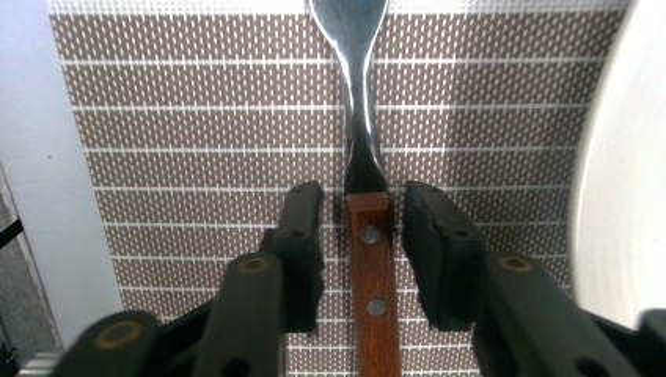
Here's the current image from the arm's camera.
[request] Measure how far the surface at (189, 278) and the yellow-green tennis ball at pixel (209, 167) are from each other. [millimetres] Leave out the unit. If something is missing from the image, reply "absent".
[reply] absent
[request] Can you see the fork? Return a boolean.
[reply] true
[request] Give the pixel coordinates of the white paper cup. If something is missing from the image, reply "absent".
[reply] absent
